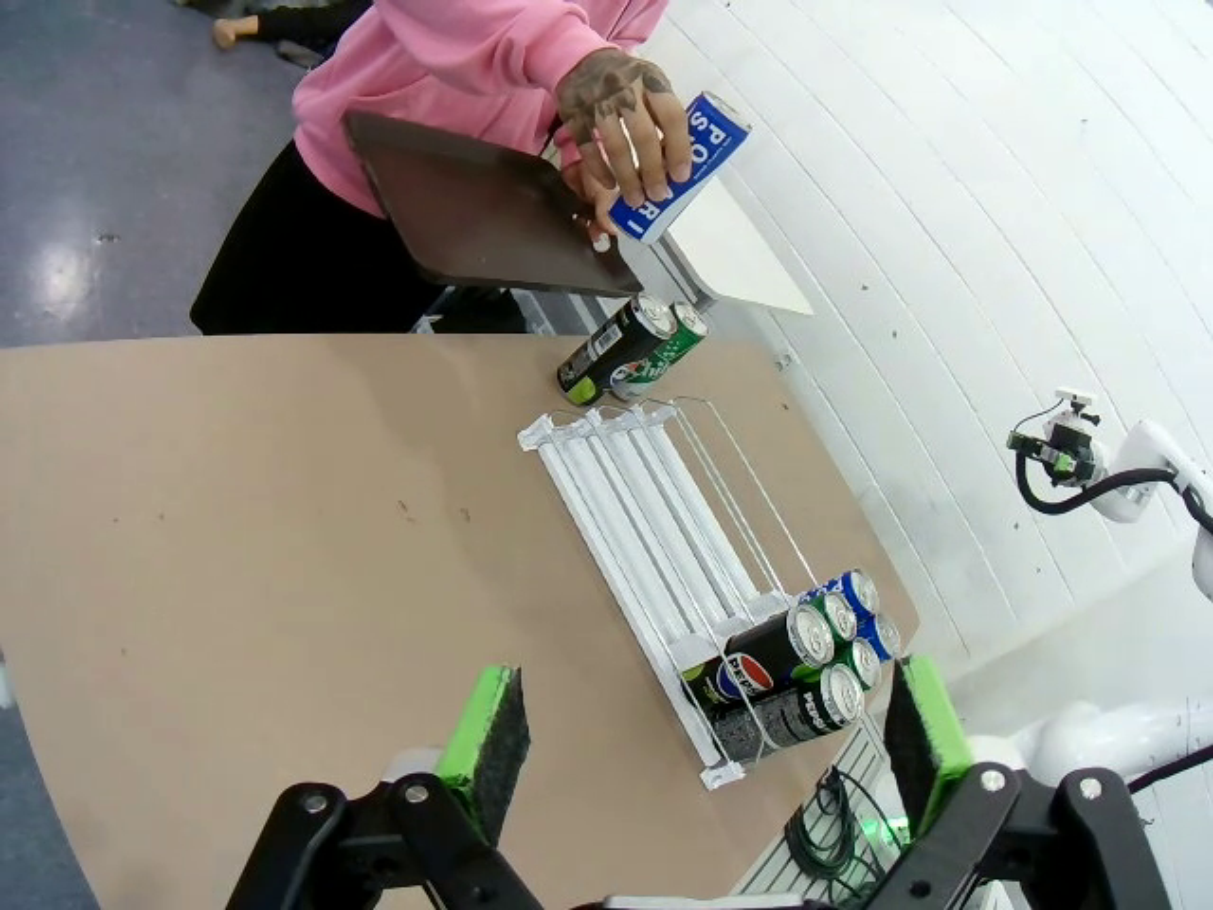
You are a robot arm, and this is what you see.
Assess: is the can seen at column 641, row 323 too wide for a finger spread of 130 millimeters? No.
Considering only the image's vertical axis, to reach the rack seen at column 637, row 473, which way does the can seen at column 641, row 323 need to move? Down.
